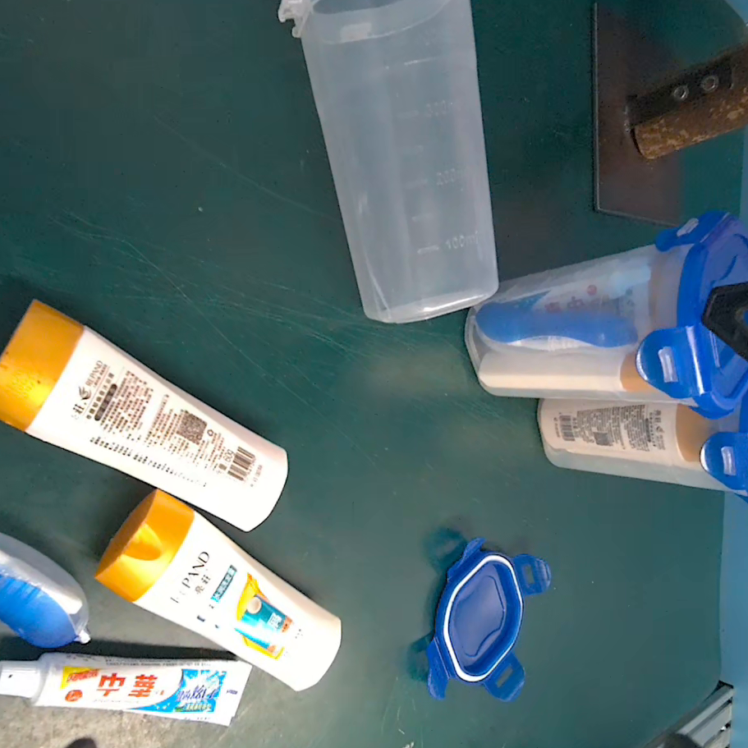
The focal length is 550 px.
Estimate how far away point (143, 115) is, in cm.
22.8
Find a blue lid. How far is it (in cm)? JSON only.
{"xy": [688, 362], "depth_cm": 25.6}
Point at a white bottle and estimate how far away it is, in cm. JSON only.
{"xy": [64, 386], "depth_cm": 19.7}
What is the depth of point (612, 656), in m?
0.50
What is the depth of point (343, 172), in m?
0.26
